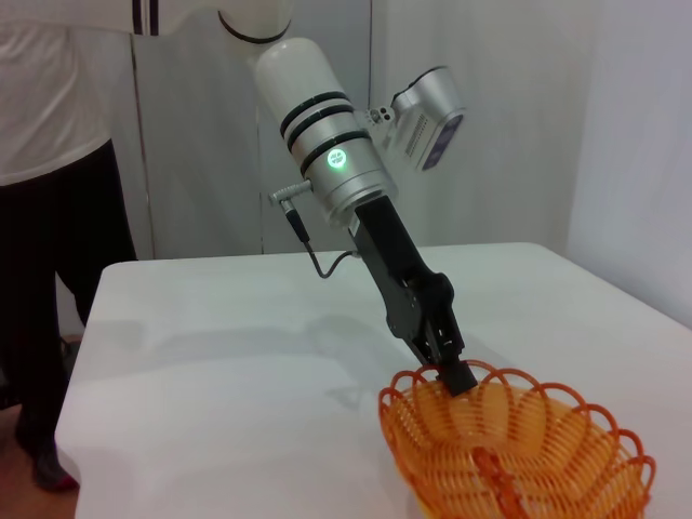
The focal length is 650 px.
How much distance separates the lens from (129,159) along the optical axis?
199.5 cm

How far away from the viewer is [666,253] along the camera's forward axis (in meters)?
0.76

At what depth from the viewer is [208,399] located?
50.6cm

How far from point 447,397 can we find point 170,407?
0.21 metres

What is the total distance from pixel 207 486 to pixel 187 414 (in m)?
0.08

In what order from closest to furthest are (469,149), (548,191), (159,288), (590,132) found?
1. (159,288)
2. (590,132)
3. (548,191)
4. (469,149)

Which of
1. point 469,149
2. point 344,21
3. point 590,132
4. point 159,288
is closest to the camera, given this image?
point 159,288

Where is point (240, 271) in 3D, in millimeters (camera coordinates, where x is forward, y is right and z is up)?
(759, -131, -13)

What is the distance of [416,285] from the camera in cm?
41.4

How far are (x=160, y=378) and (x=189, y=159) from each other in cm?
161.0

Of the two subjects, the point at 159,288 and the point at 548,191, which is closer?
the point at 159,288

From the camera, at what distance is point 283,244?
2.23 m

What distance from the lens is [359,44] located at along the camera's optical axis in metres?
2.02

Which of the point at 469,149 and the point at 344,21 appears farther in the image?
the point at 344,21

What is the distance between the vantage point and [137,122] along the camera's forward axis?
6.453ft

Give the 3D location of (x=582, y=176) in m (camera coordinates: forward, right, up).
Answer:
(0.921, 0.320, 0.118)

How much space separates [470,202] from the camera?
4.985 feet

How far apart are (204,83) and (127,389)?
1.62 m

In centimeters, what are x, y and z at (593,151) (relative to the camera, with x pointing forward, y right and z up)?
(89.0, 32.3, 14.8)

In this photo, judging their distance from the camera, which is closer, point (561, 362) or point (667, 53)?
point (561, 362)

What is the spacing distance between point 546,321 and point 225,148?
156.7 cm

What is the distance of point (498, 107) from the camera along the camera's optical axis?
1361 millimetres

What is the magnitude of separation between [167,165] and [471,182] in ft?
3.30
